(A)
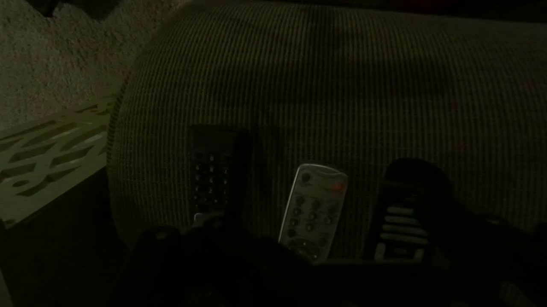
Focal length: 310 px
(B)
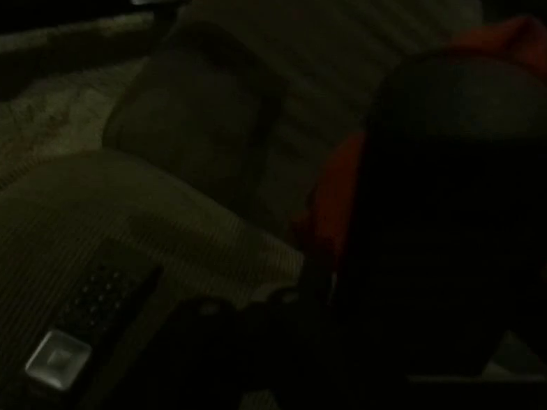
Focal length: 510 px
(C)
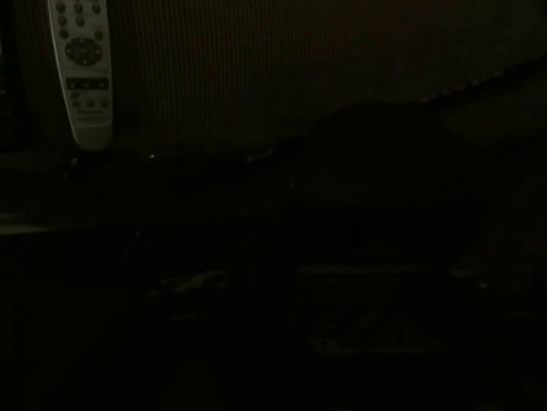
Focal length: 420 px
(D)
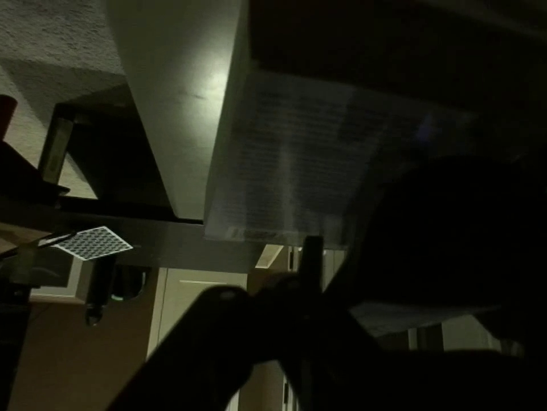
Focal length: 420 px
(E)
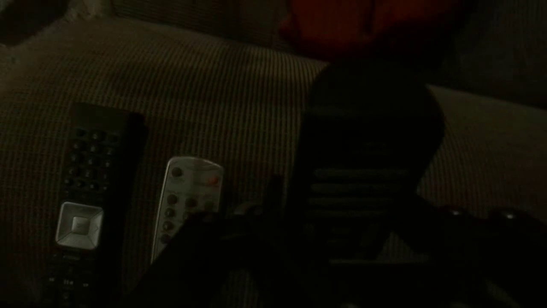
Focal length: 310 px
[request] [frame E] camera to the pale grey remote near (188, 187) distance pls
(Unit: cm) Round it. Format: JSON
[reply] {"result_cm": 25}
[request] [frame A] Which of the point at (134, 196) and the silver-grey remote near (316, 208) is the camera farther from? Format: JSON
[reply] {"result": "point at (134, 196)"}
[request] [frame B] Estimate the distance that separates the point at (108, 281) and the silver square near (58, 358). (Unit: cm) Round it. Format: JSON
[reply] {"result_cm": 6}
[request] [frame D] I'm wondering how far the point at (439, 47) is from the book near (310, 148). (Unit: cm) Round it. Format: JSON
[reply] {"result_cm": 5}
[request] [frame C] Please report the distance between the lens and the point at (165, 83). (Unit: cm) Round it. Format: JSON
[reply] {"result_cm": 41}
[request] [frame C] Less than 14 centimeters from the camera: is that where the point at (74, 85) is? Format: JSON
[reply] {"result": false}
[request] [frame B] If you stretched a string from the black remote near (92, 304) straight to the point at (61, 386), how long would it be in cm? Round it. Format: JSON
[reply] {"result_cm": 6}
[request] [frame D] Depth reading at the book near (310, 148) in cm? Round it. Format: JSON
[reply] {"result_cm": 14}
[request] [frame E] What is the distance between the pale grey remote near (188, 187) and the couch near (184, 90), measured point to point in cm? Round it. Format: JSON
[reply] {"result_cm": 10}
